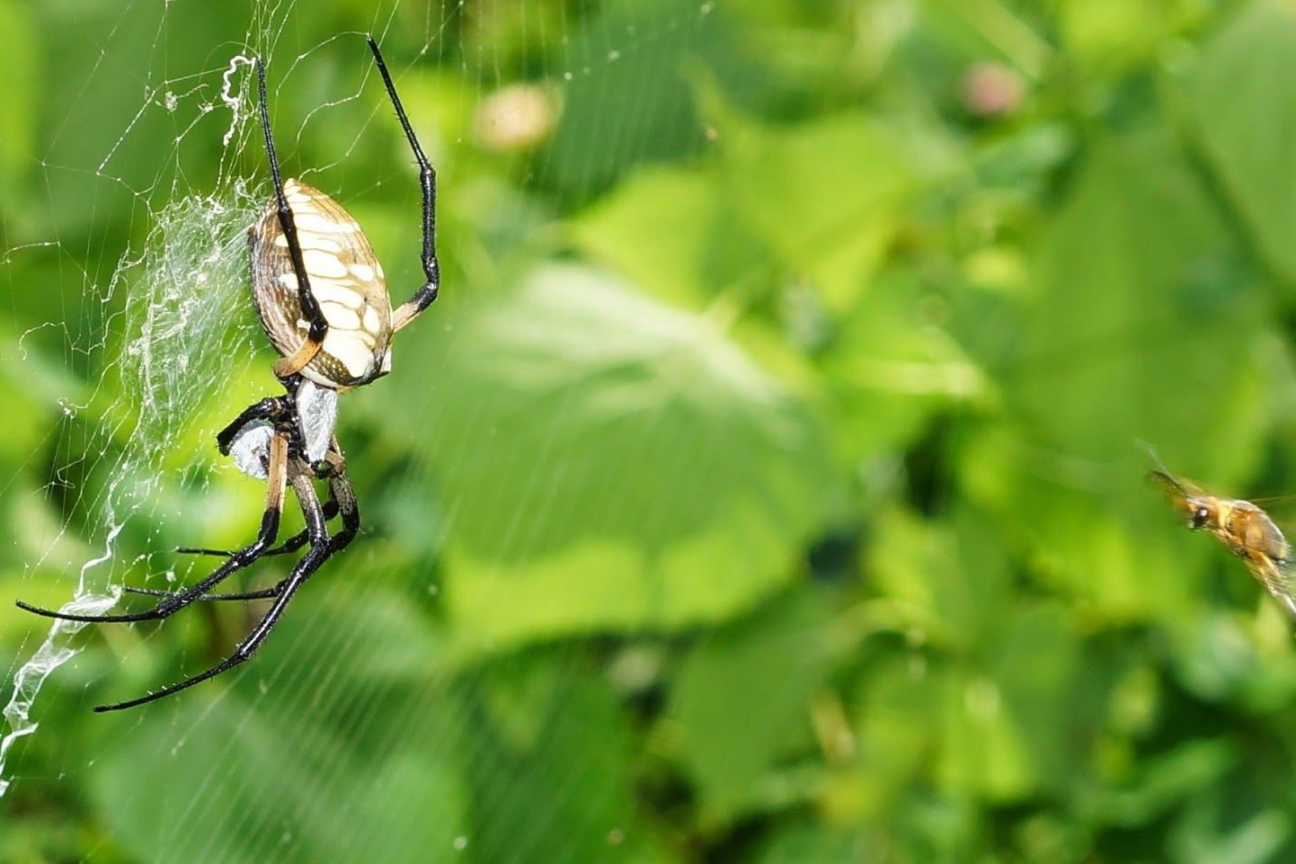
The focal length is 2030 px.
Tell me the distance from the viewpoint to the spider at (311, 369). Answer in a sentence.
=> In camera coordinates, the spider at (311, 369) has a depth of 182 mm.
